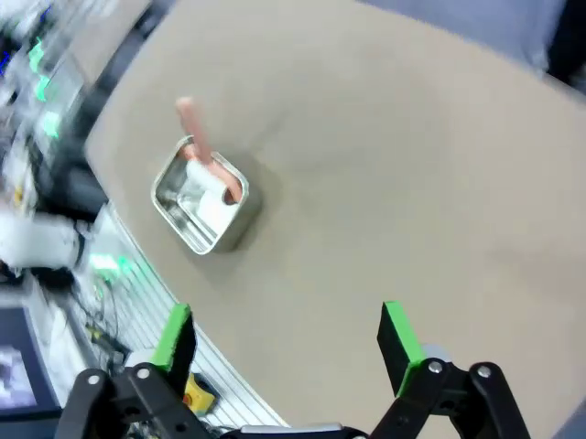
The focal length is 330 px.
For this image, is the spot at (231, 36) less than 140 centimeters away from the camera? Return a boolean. true
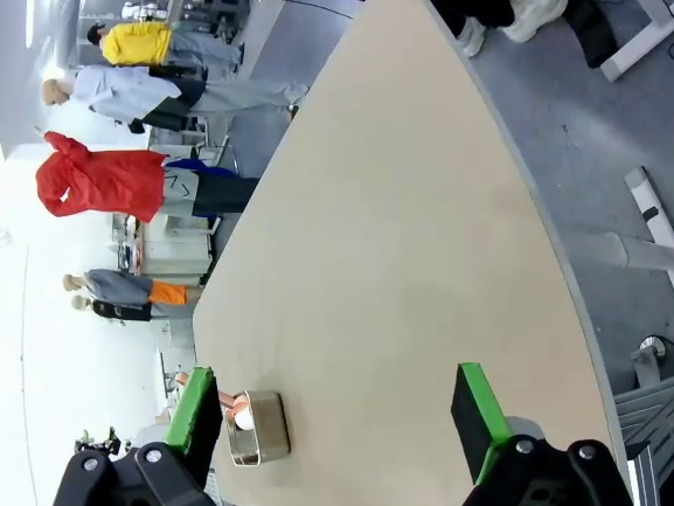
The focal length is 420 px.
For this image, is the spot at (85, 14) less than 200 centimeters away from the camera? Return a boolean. false
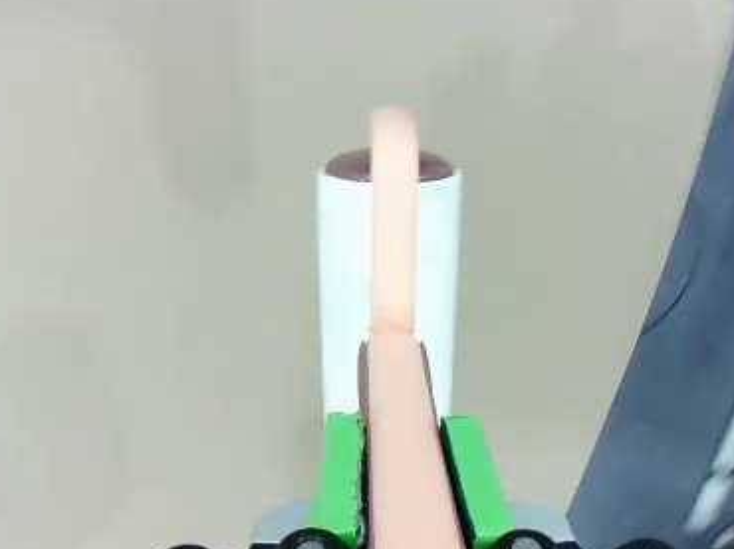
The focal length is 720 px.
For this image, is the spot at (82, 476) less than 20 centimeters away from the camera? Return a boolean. false
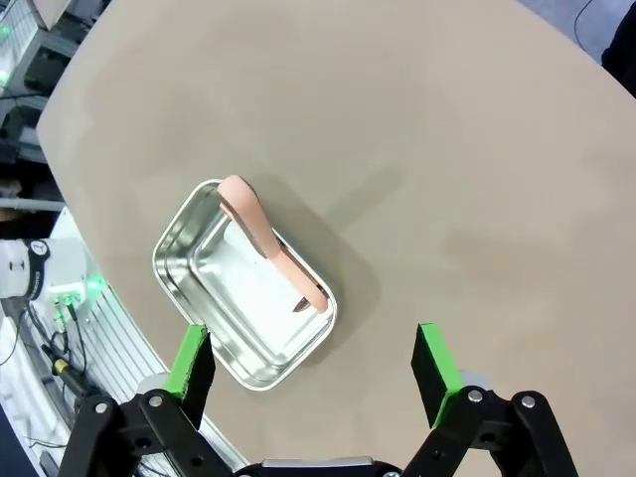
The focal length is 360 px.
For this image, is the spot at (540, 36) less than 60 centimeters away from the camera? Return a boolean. true
